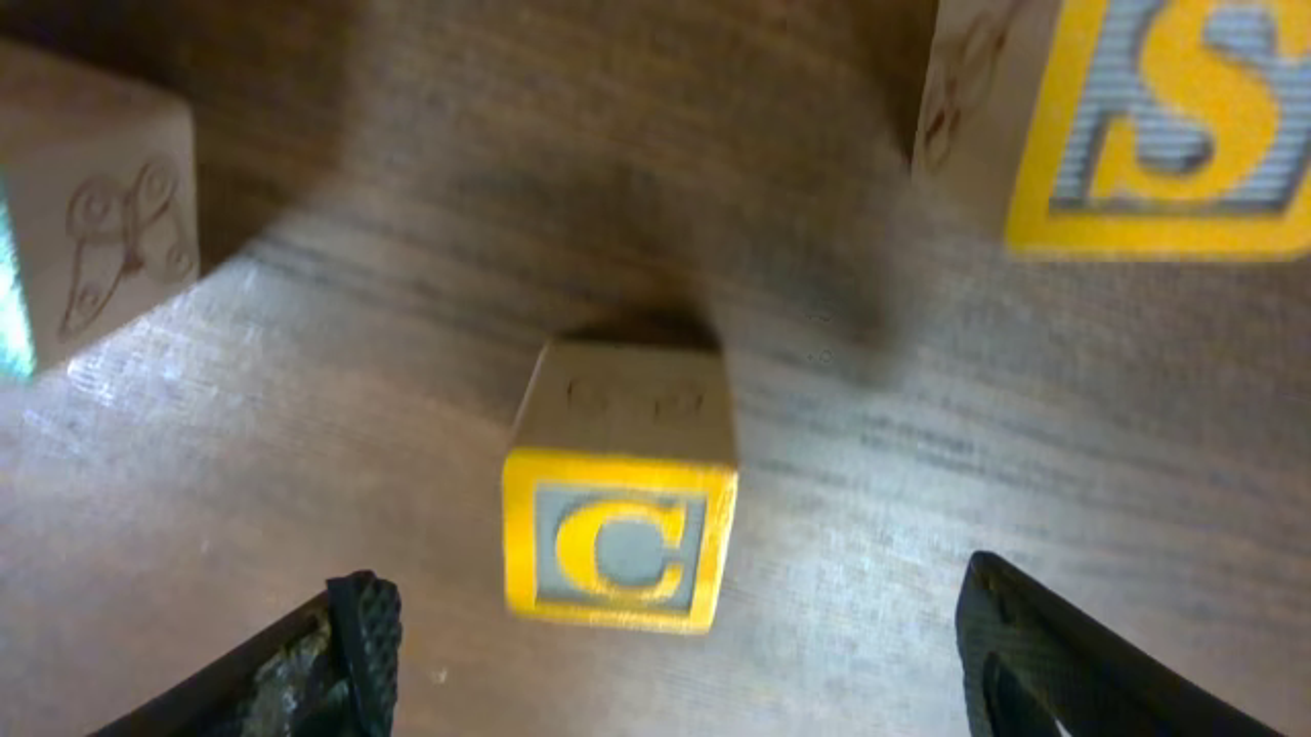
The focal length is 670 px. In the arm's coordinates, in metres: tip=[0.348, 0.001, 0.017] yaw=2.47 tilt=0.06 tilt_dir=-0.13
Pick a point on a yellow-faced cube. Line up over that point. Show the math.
Yellow-faced cube: at (621, 463)
Where the gripper would land: (649, 604)
Offset right in the image ~ -0.003 m
Offset up in the image ~ 0.027 m
Image right, in the arm's axes = (cos(yaw), sin(yaw)) = (cos(2.47), sin(2.47)) = (-0.783, 0.622)
Image up, in the arm's axes = (-sin(yaw), cos(yaw)) = (-0.622, -0.783)
Move = offset right * image right + offset up * image up = -0.003 * (-0.783, 0.622) + 0.027 * (-0.622, -0.783) = (-0.014, -0.023) m
New position = tip + move = (0.348, 0.001) + (-0.014, -0.023) = (0.334, -0.022) m
Length of the move = sqrt((-0.014)**2 + (-0.023)**2) = 0.027 m
Lined up before moving (within 0.02 m)? 0.027 >= 0.02, so no
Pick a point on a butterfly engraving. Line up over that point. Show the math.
Butterfly engraving: at (125, 218)
Where the gripper would land: (649, 604)
Offset right in the image ~ -0.068 m
Offset up in the image ~ 0.051 m
Image right, in the arm's axes = (cos(yaw), sin(yaw)) = (cos(2.47), sin(2.47)) = (-0.783, 0.622)
Image up, in the arm's axes = (-sin(yaw), cos(yaw)) = (-0.622, -0.783)
Move = offset right * image right + offset up * image up = -0.068 * (-0.783, 0.622) + 0.051 * (-0.622, -0.783) = (0.022, -0.082) m
New position = tip + move = (0.348, 0.001) + (0.022, -0.082) = (0.370, -0.081) m
Length of the move = sqrt(0.022**2 + (-0.082)**2) = 0.085 m
Lined up before moving (within 0.02 m)? 0.085 >= 0.02, so no
